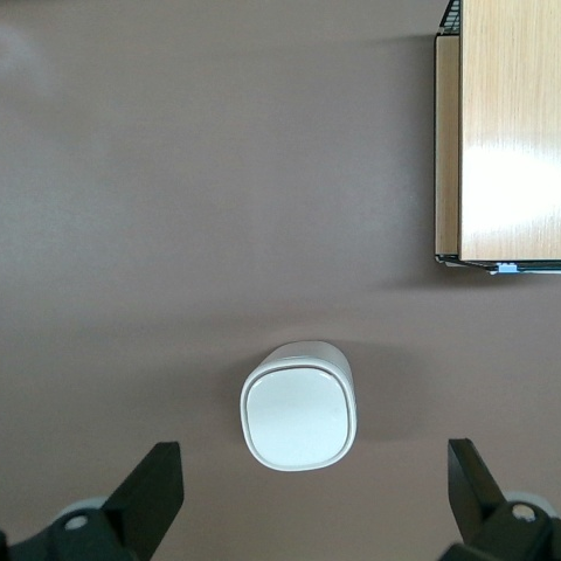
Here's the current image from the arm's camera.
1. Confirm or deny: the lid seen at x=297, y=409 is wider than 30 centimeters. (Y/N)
N.
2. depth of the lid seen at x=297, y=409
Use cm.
Its depth is about 51.8 centimeters.
